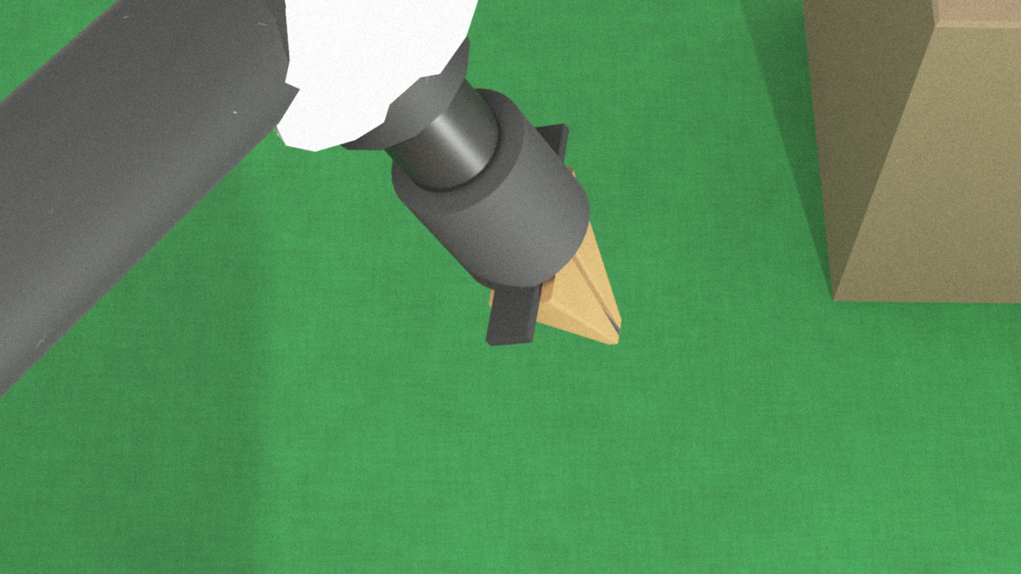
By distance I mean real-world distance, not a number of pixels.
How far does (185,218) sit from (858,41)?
0.686 meters

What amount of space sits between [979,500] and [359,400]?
1.977ft

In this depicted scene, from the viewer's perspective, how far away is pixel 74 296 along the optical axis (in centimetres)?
77.5

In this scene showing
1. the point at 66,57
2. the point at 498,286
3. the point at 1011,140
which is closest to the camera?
the point at 66,57

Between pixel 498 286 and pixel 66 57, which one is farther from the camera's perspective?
pixel 498 286

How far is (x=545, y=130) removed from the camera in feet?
3.467

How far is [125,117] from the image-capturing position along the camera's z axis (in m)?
0.791

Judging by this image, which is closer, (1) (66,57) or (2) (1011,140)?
(1) (66,57)

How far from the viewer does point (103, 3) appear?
2568 mm

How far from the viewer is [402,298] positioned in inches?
95.21

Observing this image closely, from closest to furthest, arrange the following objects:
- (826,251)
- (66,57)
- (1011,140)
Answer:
1. (66,57)
2. (1011,140)
3. (826,251)

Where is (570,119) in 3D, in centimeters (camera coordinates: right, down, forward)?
(6.2, -17.3, 253.5)

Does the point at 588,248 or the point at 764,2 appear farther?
the point at 764,2

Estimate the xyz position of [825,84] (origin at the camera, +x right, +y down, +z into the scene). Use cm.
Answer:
(32.0, -20.7, 249.6)

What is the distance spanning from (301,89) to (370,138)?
0.071 m

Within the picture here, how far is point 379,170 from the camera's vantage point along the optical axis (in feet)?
8.169

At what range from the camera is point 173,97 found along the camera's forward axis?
804mm

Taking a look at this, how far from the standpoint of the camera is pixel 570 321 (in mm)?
1054

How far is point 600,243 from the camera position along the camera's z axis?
8.085 feet

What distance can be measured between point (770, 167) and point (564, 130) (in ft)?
4.890

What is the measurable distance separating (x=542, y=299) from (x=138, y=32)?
263mm

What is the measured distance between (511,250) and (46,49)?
64.15 inches

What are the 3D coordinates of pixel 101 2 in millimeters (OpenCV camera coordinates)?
(-429, -298, 2569)
